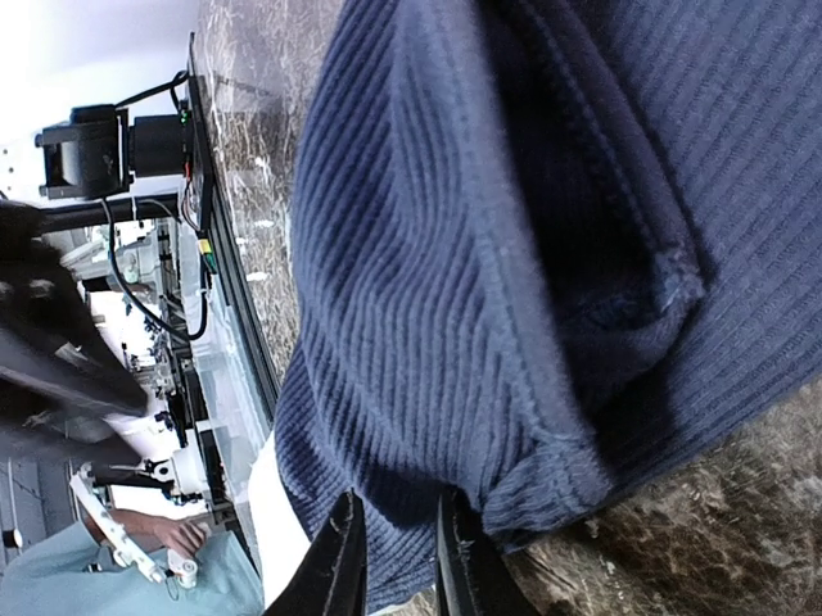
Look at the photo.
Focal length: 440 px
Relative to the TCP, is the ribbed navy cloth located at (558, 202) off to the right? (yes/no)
yes
